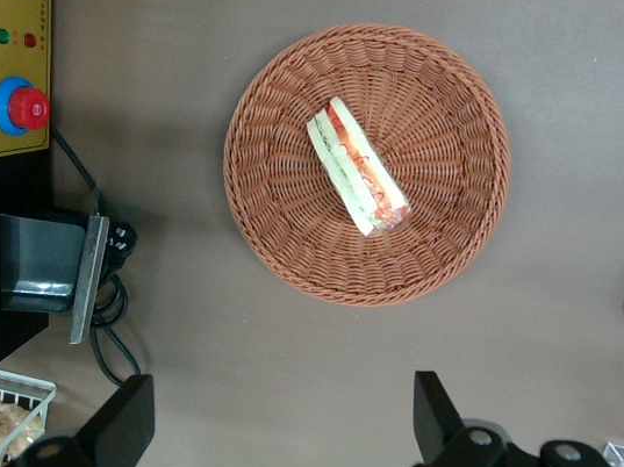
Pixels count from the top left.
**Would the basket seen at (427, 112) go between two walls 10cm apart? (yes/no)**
No

